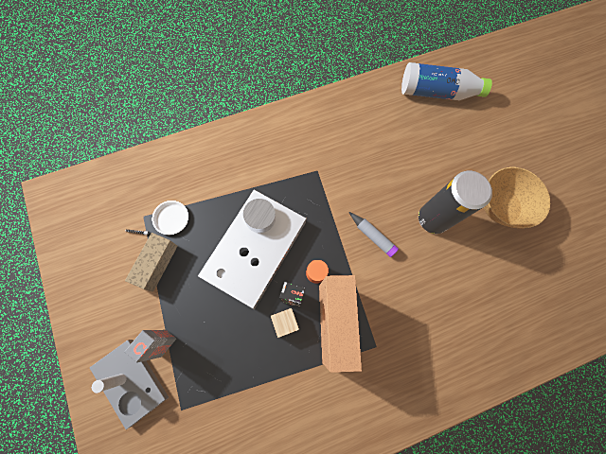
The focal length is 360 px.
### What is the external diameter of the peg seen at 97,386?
About 14 mm

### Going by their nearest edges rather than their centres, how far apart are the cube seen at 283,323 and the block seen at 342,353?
About 33 mm

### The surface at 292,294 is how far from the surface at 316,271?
About 69 mm

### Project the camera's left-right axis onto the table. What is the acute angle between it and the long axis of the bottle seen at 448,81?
About 6°

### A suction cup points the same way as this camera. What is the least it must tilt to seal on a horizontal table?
About 16°

